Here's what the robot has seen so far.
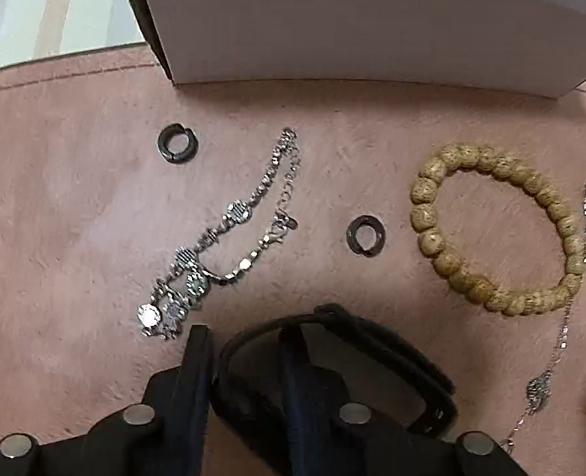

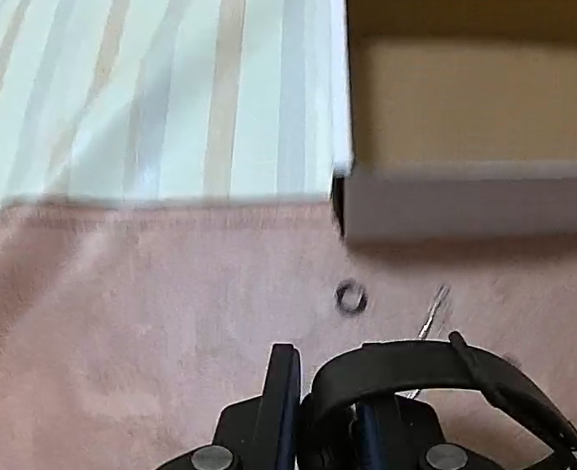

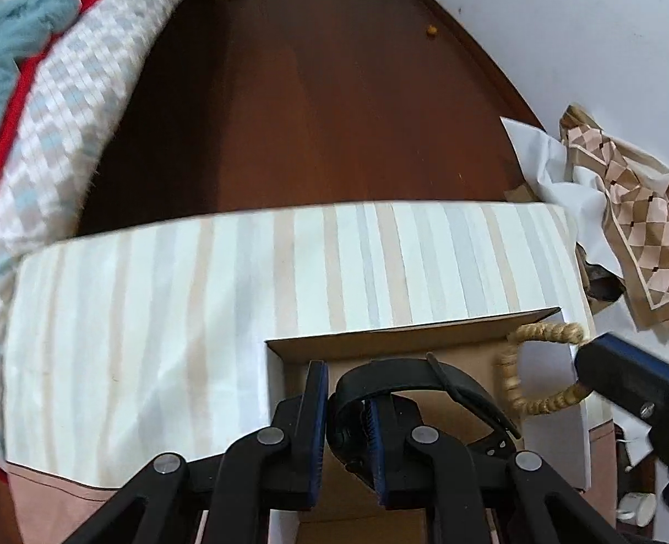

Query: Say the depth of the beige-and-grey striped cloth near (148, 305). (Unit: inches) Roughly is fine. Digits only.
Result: 9
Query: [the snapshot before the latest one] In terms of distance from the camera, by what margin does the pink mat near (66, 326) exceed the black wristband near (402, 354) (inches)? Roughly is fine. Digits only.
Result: 4
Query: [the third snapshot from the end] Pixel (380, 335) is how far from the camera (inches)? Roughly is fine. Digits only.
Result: 5
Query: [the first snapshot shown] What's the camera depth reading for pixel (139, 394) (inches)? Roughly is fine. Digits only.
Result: 5
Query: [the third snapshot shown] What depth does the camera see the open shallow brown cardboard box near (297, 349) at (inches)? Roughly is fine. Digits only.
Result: 7
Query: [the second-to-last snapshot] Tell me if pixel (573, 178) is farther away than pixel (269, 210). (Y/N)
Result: N
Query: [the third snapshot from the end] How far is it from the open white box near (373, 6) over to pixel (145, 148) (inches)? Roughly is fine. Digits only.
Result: 4
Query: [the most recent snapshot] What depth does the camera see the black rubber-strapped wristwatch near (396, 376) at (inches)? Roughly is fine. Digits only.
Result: 4
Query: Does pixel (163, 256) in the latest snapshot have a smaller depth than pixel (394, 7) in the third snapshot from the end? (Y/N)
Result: N
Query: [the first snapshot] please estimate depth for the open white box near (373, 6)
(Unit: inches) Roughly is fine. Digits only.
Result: 4
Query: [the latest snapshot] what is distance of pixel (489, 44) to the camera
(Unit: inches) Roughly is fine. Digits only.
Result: 40
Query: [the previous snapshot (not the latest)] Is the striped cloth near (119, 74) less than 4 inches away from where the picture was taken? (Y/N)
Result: N
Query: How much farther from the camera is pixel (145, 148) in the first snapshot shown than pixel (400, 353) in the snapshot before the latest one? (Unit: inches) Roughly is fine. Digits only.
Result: 1
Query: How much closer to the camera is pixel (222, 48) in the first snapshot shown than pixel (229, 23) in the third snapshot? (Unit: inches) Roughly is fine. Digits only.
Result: 43
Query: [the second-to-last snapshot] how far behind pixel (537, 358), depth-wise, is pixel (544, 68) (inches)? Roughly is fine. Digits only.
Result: 2
